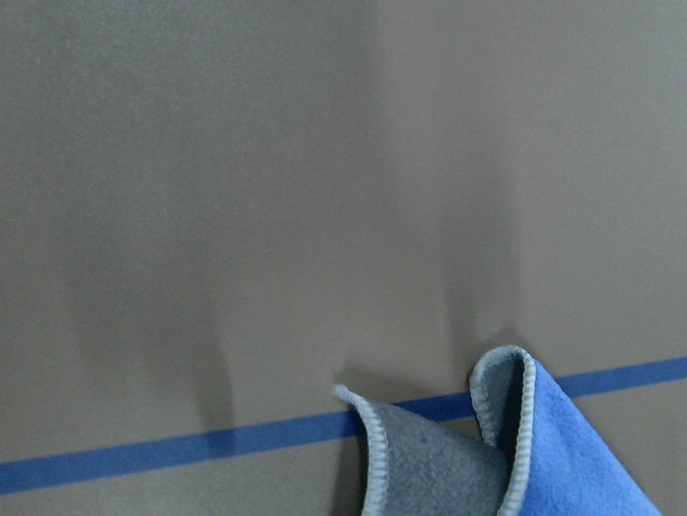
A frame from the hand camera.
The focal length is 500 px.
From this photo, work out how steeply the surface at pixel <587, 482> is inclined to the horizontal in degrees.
29

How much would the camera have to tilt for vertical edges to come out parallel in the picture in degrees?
74

